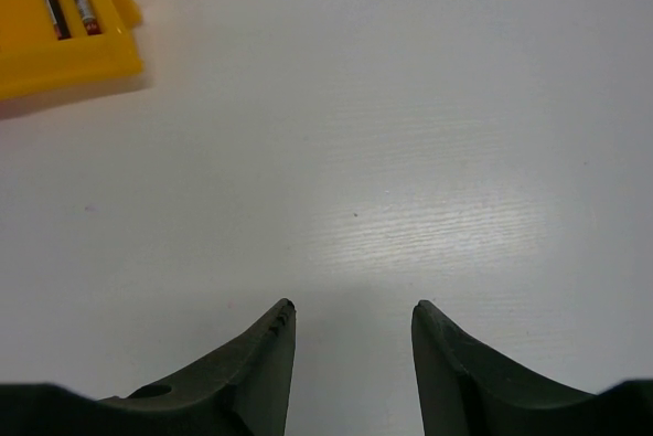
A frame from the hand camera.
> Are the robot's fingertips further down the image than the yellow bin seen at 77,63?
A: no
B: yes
B
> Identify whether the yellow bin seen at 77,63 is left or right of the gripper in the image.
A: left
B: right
A
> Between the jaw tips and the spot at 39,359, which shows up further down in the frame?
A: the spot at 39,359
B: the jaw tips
A
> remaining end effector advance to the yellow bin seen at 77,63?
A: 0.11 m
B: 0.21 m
B
